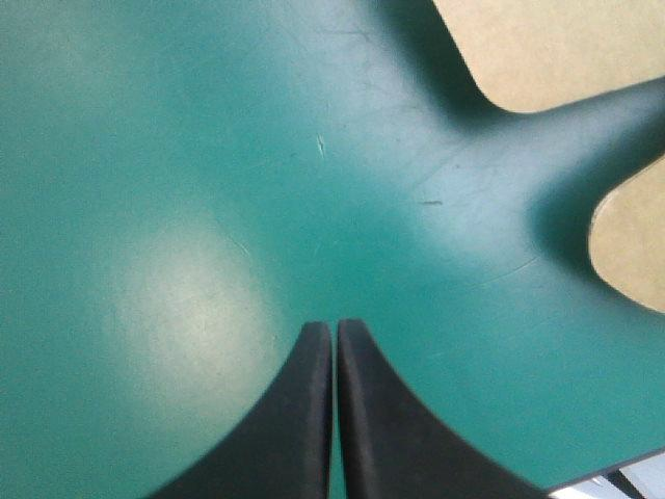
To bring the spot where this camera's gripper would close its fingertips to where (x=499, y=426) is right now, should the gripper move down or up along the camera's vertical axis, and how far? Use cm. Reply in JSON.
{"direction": "down", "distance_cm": 5.6}

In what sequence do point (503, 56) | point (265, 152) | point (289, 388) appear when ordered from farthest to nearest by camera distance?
1. point (265, 152)
2. point (503, 56)
3. point (289, 388)

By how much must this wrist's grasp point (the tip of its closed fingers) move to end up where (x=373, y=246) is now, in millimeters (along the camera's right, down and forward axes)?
(18, -21, 103)

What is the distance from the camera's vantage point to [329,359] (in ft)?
0.32

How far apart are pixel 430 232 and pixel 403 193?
20 mm

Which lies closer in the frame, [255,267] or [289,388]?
[289,388]

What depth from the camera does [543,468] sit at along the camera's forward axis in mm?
222

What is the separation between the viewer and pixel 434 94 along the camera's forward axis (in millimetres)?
216

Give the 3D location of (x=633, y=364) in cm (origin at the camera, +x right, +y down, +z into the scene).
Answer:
(12.6, 5.8, 21.4)

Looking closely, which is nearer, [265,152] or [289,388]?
[289,388]

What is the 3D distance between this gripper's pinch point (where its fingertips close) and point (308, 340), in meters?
0.02

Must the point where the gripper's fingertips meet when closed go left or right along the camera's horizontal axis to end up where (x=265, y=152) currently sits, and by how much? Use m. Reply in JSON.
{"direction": "left", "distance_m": 0.029}

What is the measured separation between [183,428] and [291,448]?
7.59 inches

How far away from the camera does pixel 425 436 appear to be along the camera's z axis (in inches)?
2.84

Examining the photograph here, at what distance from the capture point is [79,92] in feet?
0.77

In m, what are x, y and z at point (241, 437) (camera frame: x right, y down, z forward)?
(-0.012, 0.030, 0.073)

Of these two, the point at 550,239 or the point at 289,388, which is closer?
the point at 289,388

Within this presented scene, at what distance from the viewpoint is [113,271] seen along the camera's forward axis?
23.9 centimetres

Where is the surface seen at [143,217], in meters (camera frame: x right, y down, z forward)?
(-0.084, -0.003, 0.235)

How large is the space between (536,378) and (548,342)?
1.6 cm

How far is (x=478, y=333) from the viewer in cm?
22.1

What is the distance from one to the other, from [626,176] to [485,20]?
0.09m

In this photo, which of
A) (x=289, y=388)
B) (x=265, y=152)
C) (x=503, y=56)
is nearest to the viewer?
(x=289, y=388)

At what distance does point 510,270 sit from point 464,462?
164 millimetres

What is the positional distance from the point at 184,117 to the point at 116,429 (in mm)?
149

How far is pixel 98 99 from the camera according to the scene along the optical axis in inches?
9.21

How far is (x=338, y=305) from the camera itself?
22.7cm
